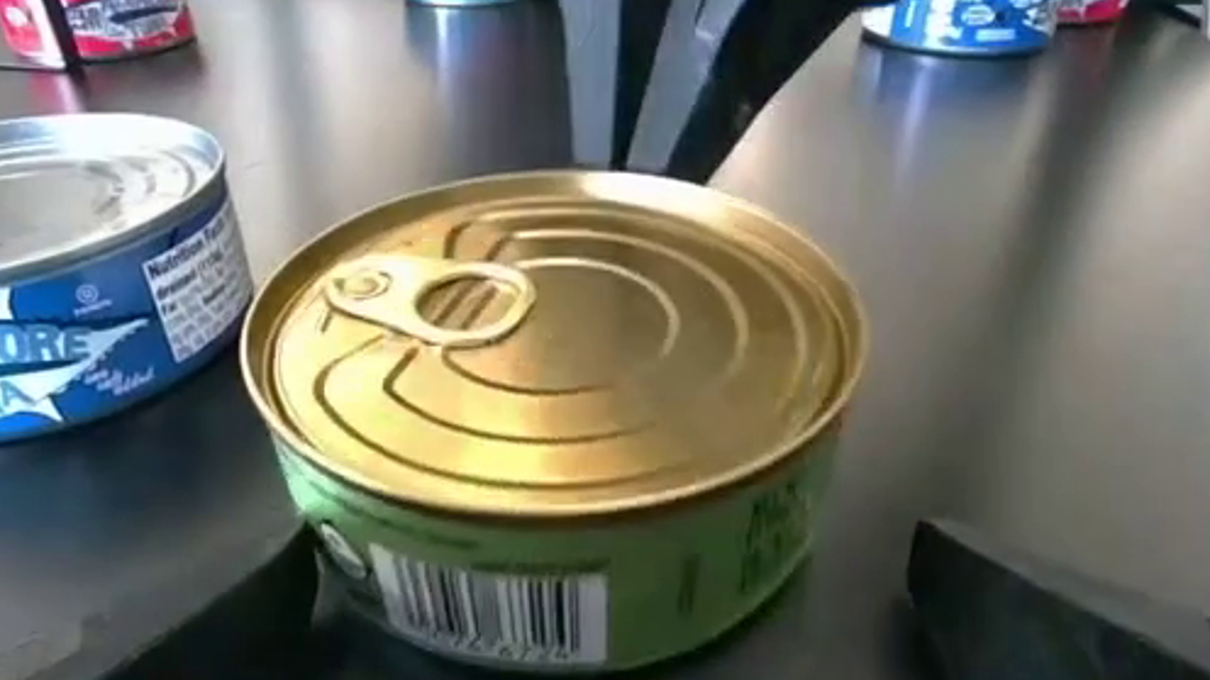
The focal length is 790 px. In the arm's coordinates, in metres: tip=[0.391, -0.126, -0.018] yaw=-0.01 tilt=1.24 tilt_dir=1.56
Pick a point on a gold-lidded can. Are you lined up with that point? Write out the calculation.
Gold-lidded can: at (552, 349)
Spot straight below the gripper: (619, 552)
Offset right in the picture ≈ -0.010 m
Offset up in the picture ≈ 0.009 m
Picture right, in the arm's axes = (cos(yaw), sin(yaw)) = (cos(-0.01), sin(-0.01)) = (1.000, -0.010)
Picture up, in the arm's axes = (-sin(yaw), cos(yaw)) = (0.010, 1.000)
Move = offset right * picture right + offset up * picture up = -0.010 * (1.000, -0.010) + 0.009 * (0.010, 1.000) = (-0.010, 0.009) m
New position = tip + move = (0.391, -0.126) + (-0.010, 0.009) = (0.381, -0.117) m
Distance to move = sqrt((-0.010)^2 + 0.009^2) = 0.013 m
Lined up (within 0.02 m)? 0.013 < 0.02, so yes
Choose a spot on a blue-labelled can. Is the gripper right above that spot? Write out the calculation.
Blue-labelled can: at (6, 276)
Spot straight below the gripper: (619, 552)
Offset right in the picture ≈ -0.099 m
Offset up in the picture ≈ 0.042 m
Picture right, in the arm's axes = (cos(yaw), sin(yaw)) = (cos(-0.01), sin(-0.01)) = (1.000, -0.010)
Picture up, in the arm's axes = (-sin(yaw), cos(yaw)) = (0.010, 1.000)
Move = offset right * picture right + offset up * picture up = -0.099 * (1.000, -0.010) + 0.042 * (0.010, 1.000) = (-0.099, 0.043) m
New position = tip + move = (0.391, -0.126) + (-0.099, 0.043) = (0.292, -0.083) m
Distance to move = sqrt((-0.099)^2 + 0.043^2) = 0.108 m
Lined up (within 0.02 m)? 0.108 >= 0.02, so no
